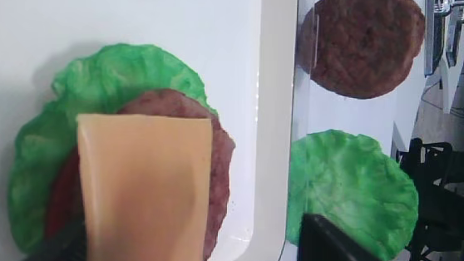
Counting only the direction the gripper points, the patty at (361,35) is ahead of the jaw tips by twenty-one centimetres.
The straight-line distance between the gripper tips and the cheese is three centimetres.
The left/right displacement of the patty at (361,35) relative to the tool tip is twelve centimetres to the right.
